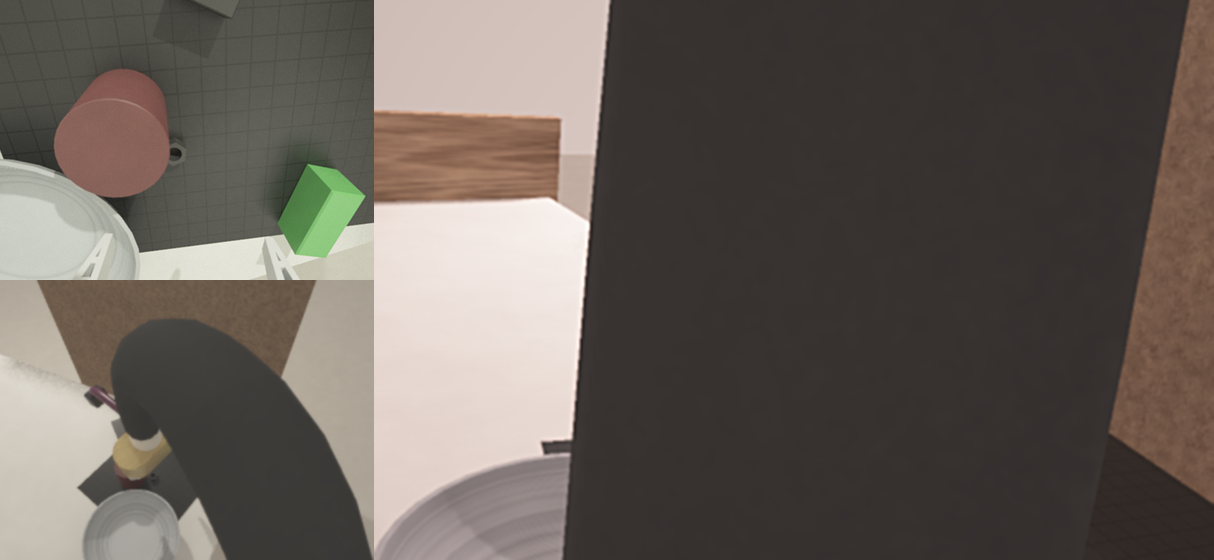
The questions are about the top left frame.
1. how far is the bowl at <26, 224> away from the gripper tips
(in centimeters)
About 14.4 centimeters from the bowl at <26, 224>.
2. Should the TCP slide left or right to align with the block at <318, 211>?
I'm going with right.
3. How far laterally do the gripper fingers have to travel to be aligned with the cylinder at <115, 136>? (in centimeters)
Something like 3.3 centimeters left.
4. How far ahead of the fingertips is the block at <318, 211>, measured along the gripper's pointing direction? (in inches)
Still 2.0 inches.
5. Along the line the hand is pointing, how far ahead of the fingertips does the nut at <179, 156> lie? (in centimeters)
Around 7.3 centimeters forward.
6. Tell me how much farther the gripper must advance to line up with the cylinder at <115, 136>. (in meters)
0.022 meters forward.
